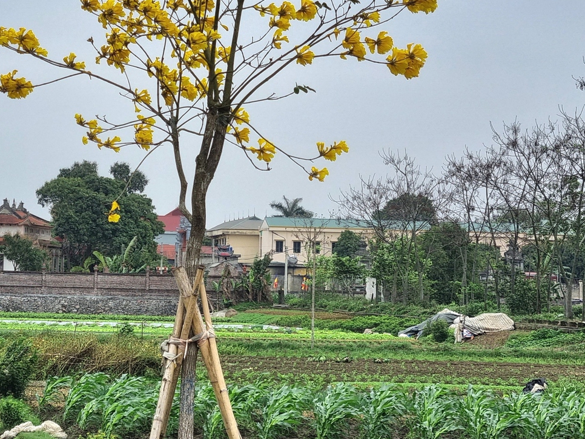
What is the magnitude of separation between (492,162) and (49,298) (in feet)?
68.9

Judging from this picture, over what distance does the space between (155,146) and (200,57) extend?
661mm

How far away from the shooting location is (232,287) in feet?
158

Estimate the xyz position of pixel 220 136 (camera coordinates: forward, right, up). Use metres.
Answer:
(6.24, -0.46, 0.52)

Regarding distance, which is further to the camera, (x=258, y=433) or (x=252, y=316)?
(x=252, y=316)

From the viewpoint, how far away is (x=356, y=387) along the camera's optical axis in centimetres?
1600

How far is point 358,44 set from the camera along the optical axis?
19.5 feet

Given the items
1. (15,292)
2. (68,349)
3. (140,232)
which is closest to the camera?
(68,349)

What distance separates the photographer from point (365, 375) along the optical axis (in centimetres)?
1987

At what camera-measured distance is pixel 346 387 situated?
1309 cm

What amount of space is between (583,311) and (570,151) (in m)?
6.81

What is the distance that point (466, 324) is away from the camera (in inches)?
1298

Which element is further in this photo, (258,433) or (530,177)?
(530,177)

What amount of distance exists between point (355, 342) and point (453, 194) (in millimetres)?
22818

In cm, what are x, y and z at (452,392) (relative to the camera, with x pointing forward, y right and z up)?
(1559, 237, -258)

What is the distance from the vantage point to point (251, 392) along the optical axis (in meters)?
12.7

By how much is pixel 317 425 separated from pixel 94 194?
50107 millimetres

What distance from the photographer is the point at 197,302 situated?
624 centimetres

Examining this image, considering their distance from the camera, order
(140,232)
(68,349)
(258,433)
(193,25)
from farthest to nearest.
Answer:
(140,232) → (68,349) → (258,433) → (193,25)

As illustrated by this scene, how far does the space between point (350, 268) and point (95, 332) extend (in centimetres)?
3079

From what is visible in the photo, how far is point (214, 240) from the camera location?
263ft

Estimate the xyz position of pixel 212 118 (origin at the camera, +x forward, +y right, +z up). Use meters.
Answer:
(6.19, -0.50, 0.64)

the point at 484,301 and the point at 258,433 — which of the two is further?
the point at 484,301
